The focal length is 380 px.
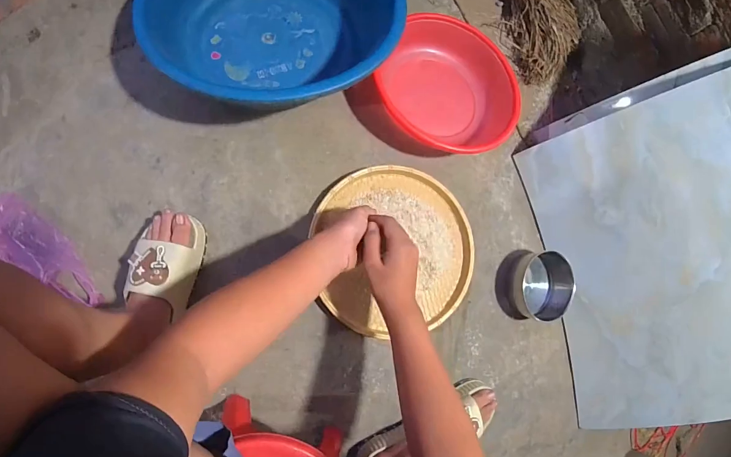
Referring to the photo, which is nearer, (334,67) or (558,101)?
(334,67)

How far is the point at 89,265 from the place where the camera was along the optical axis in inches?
19.25

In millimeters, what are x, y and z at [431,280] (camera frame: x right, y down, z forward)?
(107, 82, 599)

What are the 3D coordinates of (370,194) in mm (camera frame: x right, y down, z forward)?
(8, -54, 598)

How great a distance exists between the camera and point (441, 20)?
1.913 ft

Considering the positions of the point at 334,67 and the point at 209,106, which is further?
the point at 334,67

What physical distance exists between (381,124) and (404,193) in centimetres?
12.4

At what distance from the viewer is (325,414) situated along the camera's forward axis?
55.1 cm

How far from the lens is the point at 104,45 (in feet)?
1.683

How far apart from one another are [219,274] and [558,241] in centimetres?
58.3

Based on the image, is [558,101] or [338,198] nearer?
[338,198]

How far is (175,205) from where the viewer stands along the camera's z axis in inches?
20.96

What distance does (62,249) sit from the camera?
1.513 feet

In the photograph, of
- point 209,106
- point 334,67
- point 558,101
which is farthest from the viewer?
point 558,101

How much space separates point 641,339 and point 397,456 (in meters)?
0.487

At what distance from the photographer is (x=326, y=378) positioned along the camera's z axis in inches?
21.95

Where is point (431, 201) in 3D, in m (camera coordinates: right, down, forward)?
(0.111, -0.046, 0.629)

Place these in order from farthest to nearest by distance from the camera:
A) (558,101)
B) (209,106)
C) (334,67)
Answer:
(558,101)
(334,67)
(209,106)

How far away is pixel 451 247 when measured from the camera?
2.026 ft

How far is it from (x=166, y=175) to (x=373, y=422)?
1.719 ft

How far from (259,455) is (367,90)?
1.932 ft

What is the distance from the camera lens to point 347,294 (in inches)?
22.65

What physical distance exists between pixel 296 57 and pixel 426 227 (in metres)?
0.361
